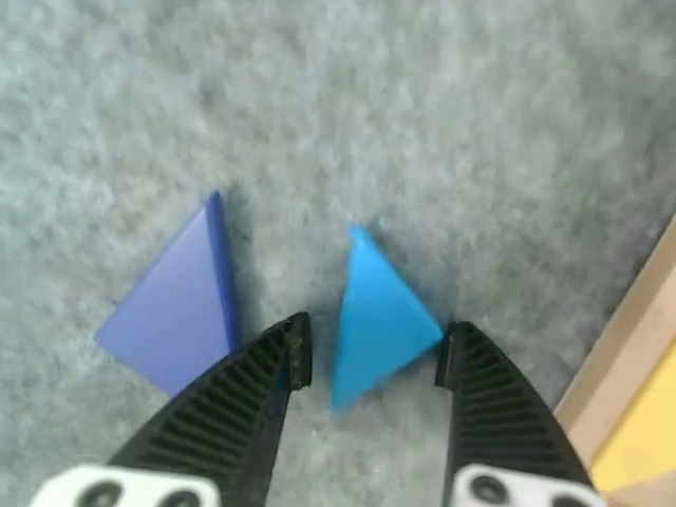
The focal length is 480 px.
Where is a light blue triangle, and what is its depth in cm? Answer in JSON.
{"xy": [382, 318], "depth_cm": 12.3}
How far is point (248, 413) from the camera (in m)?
0.093
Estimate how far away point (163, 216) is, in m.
0.132
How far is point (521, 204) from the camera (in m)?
0.125
